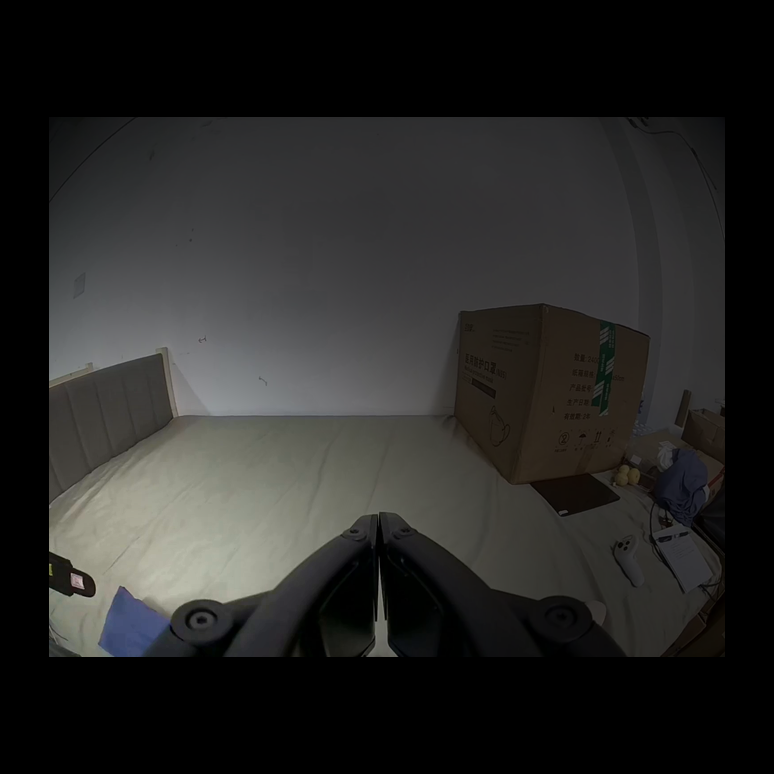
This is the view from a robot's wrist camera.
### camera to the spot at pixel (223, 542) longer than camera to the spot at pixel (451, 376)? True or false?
false

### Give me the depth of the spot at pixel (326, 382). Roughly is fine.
about 45 inches

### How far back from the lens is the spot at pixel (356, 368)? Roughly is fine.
about 45 inches

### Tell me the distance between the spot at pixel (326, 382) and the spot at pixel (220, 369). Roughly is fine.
about 22 inches

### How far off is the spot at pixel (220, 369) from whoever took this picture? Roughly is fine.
about 43 inches

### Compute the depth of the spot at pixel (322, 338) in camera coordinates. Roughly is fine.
about 43 inches

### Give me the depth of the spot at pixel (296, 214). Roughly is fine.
about 37 inches

